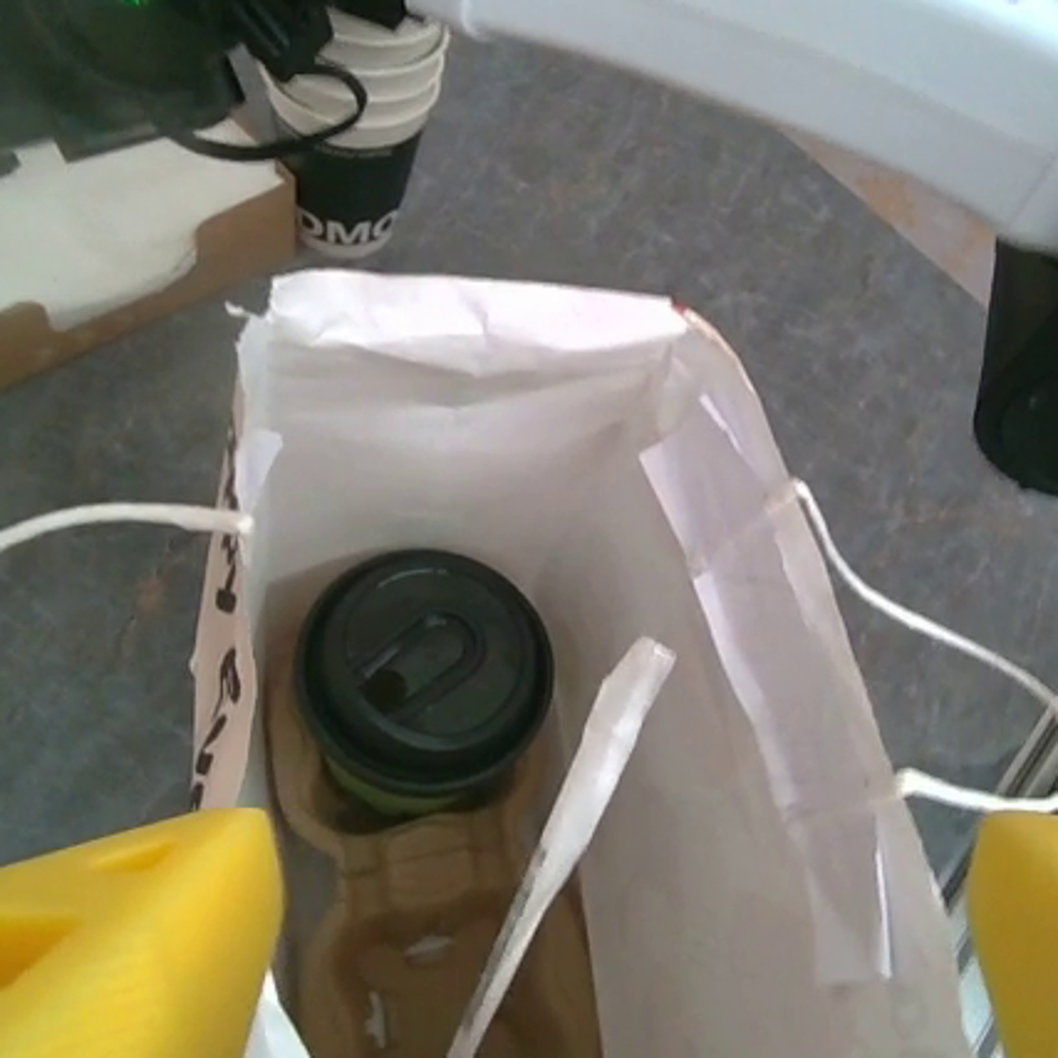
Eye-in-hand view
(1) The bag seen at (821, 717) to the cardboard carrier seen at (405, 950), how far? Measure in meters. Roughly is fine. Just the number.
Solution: 0.24
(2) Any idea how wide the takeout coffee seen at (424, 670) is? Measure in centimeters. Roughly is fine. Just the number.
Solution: 9
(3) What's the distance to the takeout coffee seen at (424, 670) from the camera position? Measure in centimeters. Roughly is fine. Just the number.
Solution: 33
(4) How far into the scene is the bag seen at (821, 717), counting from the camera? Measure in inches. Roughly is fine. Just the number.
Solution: 9
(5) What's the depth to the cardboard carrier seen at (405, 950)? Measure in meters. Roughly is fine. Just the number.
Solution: 0.39
